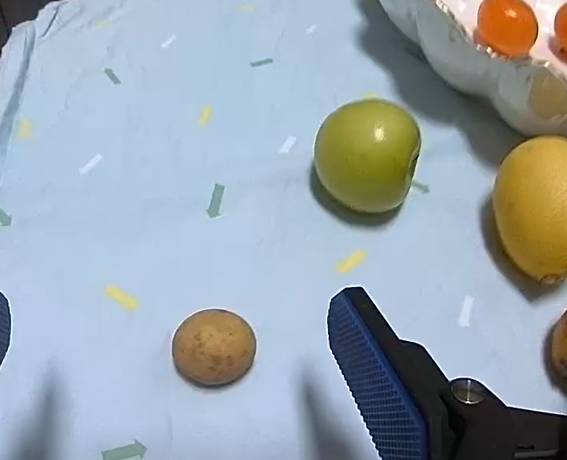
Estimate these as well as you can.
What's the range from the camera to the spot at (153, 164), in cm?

22.2

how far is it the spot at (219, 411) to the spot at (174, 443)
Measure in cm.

1.9

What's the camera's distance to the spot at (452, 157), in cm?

24.7

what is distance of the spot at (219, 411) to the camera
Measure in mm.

160

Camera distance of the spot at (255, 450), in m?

0.153

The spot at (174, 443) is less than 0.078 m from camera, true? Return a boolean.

false

